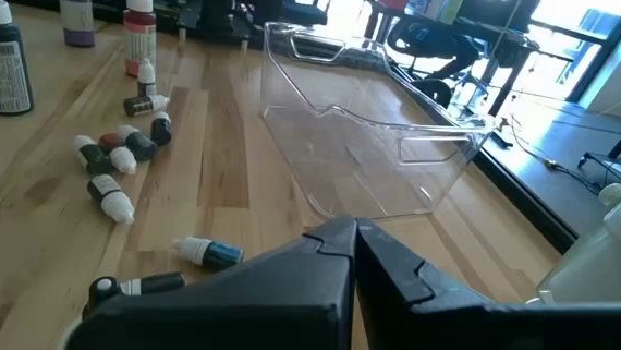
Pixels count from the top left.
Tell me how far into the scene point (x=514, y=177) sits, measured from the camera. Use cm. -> 44.1 cm
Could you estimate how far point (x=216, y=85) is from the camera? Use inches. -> 19.4 in
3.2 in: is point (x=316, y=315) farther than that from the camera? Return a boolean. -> false
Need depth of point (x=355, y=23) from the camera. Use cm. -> 308.7 cm
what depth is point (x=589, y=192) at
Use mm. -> 2411 mm
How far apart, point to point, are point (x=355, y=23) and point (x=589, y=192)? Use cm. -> 226.5 cm
